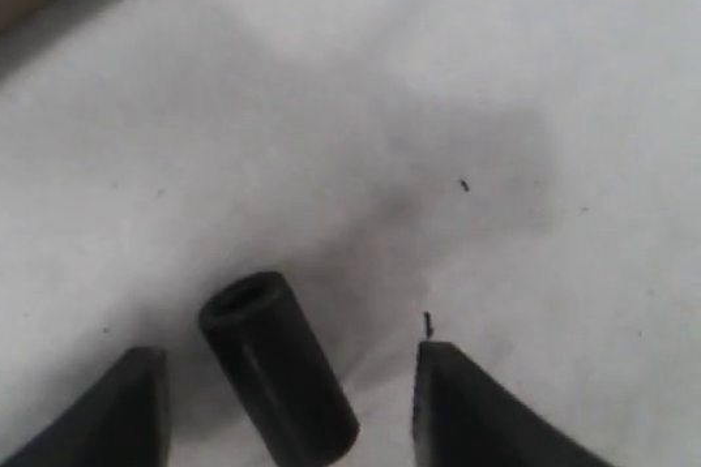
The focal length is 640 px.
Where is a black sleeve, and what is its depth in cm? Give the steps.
Position in the image: (278, 373)
Opposite edges: (232, 283), (326, 466)
Span in the image = √((326 − 232)² + (466 − 283)²) = 206 px
Physical span ≈ 3.9 cm
Depth = focal length × physical span ÷ span in the image = 640 × 3.9 ÷ 206 = 12.1 cm
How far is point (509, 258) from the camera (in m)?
0.150
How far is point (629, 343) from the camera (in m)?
0.162
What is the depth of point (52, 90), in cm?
12.0
